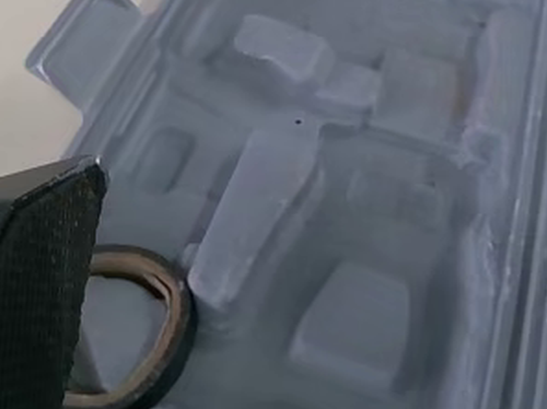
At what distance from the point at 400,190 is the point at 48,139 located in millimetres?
103

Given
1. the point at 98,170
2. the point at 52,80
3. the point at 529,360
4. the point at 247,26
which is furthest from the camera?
the point at 247,26

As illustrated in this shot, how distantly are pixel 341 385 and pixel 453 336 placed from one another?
0.030 metres

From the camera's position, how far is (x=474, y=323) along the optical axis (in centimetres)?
18.0

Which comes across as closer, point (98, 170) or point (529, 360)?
point (98, 170)

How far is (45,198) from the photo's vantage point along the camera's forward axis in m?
0.082

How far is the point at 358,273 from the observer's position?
190 millimetres

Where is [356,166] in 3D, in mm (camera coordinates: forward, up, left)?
(209, 11, -24)

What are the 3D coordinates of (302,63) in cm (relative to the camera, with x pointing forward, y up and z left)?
(21.5, 4.2, -0.9)

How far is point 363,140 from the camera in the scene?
213mm

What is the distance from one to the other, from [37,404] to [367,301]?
0.385 ft

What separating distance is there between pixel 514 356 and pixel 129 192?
4.18 inches

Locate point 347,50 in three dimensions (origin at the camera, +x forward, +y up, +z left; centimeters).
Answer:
(23.5, 5.1, -2.4)

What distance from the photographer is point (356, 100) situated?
21.4cm

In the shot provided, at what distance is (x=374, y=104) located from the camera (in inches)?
8.52

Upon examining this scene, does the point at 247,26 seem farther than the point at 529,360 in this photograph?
Yes

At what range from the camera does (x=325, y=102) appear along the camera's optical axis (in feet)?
0.704

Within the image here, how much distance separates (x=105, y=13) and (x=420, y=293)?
11.8 cm

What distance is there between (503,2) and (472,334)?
0.124m

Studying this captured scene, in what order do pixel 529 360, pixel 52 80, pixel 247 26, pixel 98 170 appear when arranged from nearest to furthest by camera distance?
pixel 98 170 < pixel 529 360 < pixel 52 80 < pixel 247 26

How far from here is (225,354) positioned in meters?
0.179

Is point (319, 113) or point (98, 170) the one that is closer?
point (98, 170)

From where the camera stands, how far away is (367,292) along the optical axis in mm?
187
